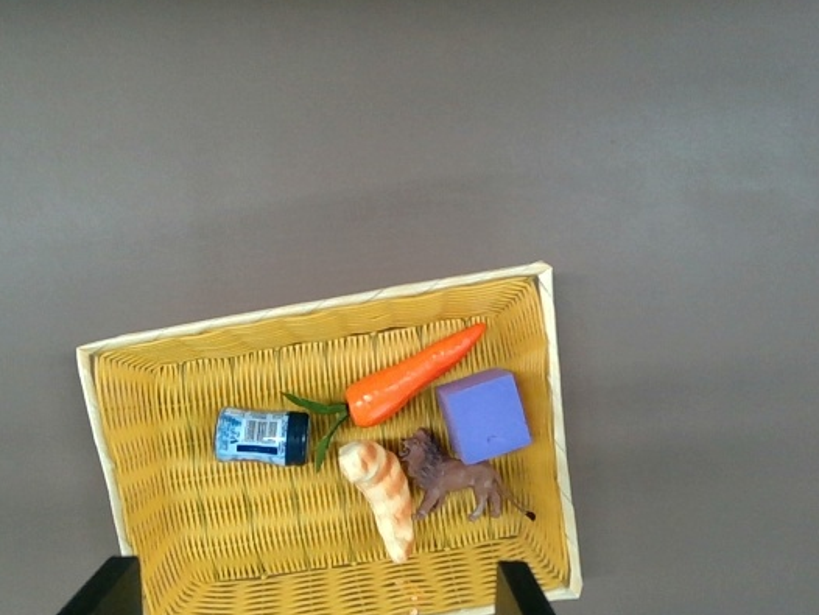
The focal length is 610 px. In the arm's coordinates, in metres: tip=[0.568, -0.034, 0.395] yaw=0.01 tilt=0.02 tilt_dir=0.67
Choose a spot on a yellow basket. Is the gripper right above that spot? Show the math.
Yellow basket: at (316, 310)
Where the gripper would land: (342, 376)
Offset right in the image ≈ -0.018 m
Offset up in the image ≈ 0.061 m
Image right, in the arm's axes = (cos(yaw), sin(yaw)) = (cos(0.01), sin(0.01)) = (1.000, 0.010)
Image up, in the arm's axes = (-sin(yaw), cos(yaw)) = (-0.010, 1.000)
Move = offset right × image right + offset up × image up = -0.018 × (1.000, 0.010) + 0.061 × (-0.010, 1.000) = (-0.019, 0.061) m
New position = tip + move = (0.568, -0.034) + (-0.019, 0.061) = (0.549, 0.027) m
Length of the move = √((-0.019)² + 0.061²) = 0.064 m
Lined up (within 0.02 m)? 0.064 ≥ 0.02, so no
